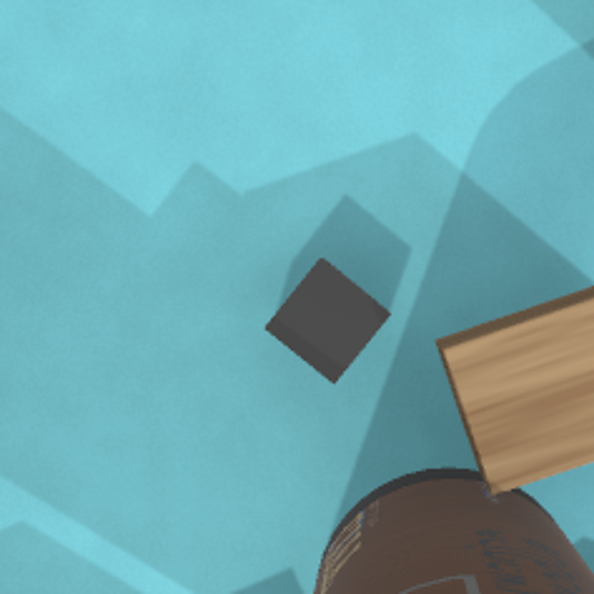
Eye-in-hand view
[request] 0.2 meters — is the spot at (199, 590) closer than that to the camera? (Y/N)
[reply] N
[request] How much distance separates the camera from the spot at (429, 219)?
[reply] Approximately 0.268 meters.
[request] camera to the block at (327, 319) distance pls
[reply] Roughly 0.249 meters.
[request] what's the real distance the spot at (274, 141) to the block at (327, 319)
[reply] The distance is about 0.050 meters.
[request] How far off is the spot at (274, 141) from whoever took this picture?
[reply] Looks like 0.270 meters.
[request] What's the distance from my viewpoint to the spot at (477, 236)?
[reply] It's about 0.267 meters away.
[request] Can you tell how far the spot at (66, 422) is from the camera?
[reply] The spot at (66, 422) sits about 0.276 meters away.
